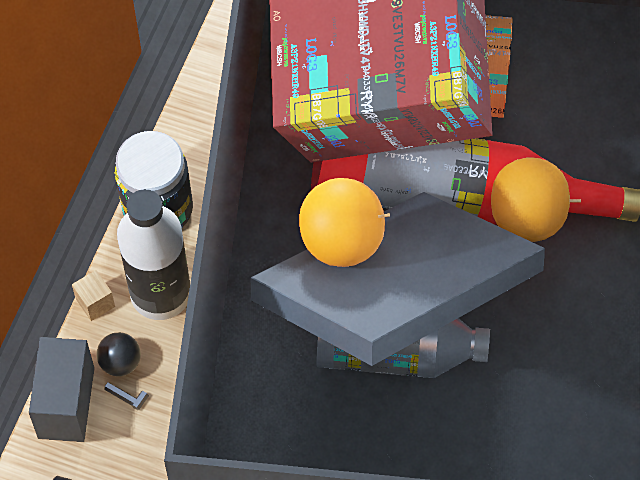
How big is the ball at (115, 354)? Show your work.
Real size ≈ 3.9 cm
Edge pixels: (96, 354), (140, 354)
Size in pixels = 140 - 96 = 44 px
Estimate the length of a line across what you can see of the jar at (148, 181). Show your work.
Real size ≈ 6.4 cm
Edge pixels: (117, 186), (188, 176)
Size in pixels = √((188 - 117)² + (186 - 176)²) = 72 px
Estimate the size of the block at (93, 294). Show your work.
Real size ≈ 3.9 cm
Edge pixels: (83, 277), (104, 312)
Size in pixels = √((104 - 83)² + (312 - 277)²) = 41 px
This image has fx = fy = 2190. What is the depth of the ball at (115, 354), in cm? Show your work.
Depth = focal length · real size / size in pixels = 2190 · 3.9 / 44 = 194.1 cm
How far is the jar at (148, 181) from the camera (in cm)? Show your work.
Depth = focal length · real size / size in pixels = 2190 · 6.4 / 72 = 194.7 cm
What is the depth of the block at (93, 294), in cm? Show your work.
Depth = focal length · real size / size in pixels = 2190 · 3.9 / 41 = 208.3 cm
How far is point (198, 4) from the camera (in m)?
3.17
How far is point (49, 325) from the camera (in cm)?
295.2
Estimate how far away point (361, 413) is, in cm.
195.8
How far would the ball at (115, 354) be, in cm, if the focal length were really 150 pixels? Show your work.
Depth = focal length · real size / size in pixels = 150 · 3.9 / 44 = 13.3 cm
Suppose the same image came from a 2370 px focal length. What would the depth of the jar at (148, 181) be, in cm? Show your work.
Depth = focal length · real size / size in pixels = 2370 · 6.4 / 72 = 210.7 cm
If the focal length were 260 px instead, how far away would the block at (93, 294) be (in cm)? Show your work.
Depth = focal length · real size / size in pixels = 260 · 3.9 / 41 = 24.7 cm
